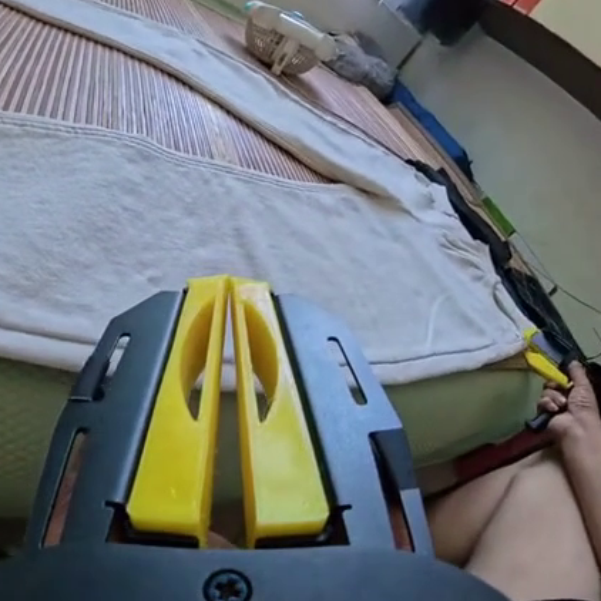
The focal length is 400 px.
Check which of the spot at pixel 526,187 and the spot at pixel 93,215 is farther from the camera.
The spot at pixel 526,187.
closer one? the spot at pixel 408,26 / the spot at pixel 333,257
The spot at pixel 333,257.
which one is more distant the spot at pixel 66,20 or the spot at pixel 7,291
The spot at pixel 66,20.
Camera-to-spot at pixel 379,19 range?
192.8 cm.
